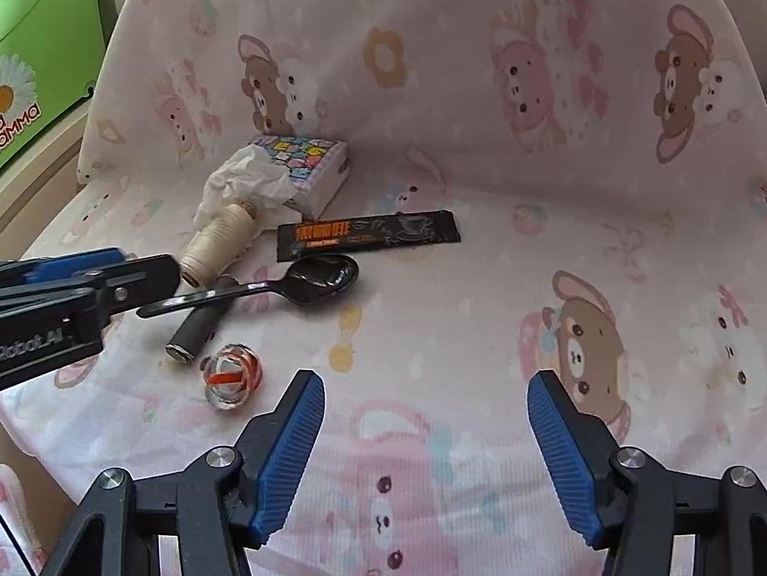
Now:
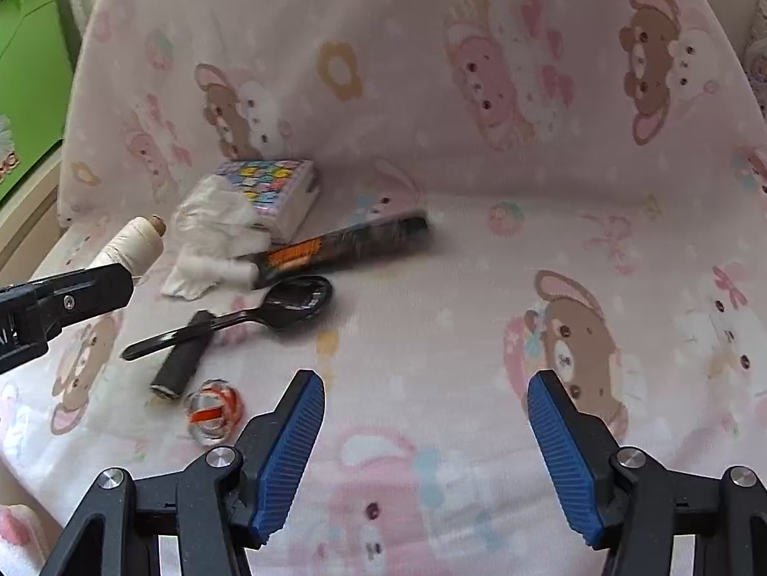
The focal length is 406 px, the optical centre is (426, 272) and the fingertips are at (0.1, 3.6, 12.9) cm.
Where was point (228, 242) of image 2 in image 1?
[260, 213]
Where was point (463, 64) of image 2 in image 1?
[505, 66]
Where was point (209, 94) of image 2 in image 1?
[250, 65]
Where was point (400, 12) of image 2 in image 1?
[451, 9]
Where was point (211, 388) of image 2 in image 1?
[230, 352]
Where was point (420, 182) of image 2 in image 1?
[449, 174]
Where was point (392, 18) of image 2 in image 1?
[443, 14]
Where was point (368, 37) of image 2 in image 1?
[417, 29]
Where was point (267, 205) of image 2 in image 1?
[299, 181]
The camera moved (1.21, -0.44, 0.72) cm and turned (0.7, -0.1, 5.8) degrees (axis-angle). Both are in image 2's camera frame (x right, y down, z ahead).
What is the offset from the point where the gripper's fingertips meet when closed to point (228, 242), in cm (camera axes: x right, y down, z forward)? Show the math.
In image 1: (260, 213)
Lens distortion: too large to triangulate
Depth ~ 20.4 cm
Right of the camera ~ -10.9 cm
Down from the camera ~ -1.7 cm
From the fingertips = (right, down, depth) - fingertips = (-10.9, -1.7, 20.4) - (0.1, 3.6, 12.9) = (-11.0, -5.3, 7.5) cm
Between the fingers? no
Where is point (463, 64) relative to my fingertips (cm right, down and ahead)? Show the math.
In image 1: (505, 66)
Lens distortion: too large to triangulate
Depth ~ 18.2 cm
Right of the camera ~ 1.8 cm
Down from the camera ~ -10.3 cm
From the fingertips = (right, down, depth) - fingertips = (1.8, -10.3, 18.2) - (0.1, 3.6, 12.9) = (1.7, -13.9, 5.3) cm
Between the fingers? no
